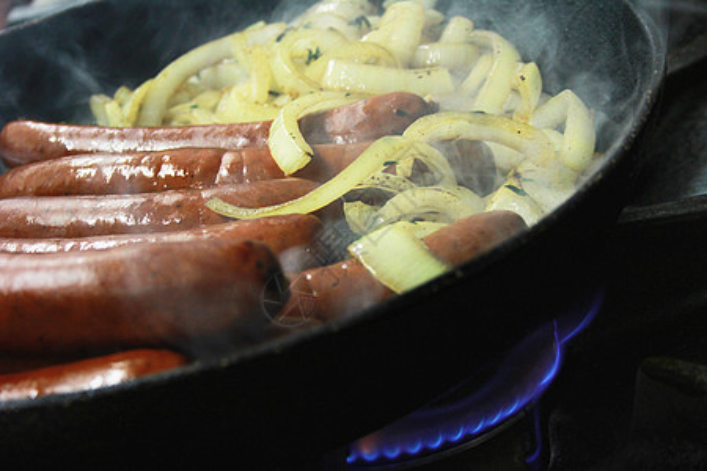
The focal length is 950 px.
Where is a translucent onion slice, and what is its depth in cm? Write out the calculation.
Pixel: (332, 186)
Opposite edges: (220, 214), (413, 143)
Apparent span = √((413 - 220)² + (214 - 143)²) = 206 px
Actual span ≈ 9.1 cm
Depth = focal length · actual span / apparent span = 950 · 9.1 / 206 = 42.0 cm
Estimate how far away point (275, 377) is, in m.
0.313
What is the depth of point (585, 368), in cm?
49.7
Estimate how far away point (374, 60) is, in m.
0.532
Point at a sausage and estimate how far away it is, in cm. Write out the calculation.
Pixel: (366, 289)
Opposite edges: (278, 317), (520, 220)
Apparent span = √((520 - 278)² + (317 - 220)²) = 261 px
Actual span ≈ 9.9 cm
Depth = focal length · actual span / apparent span = 950 · 9.9 / 261 = 36.0 cm
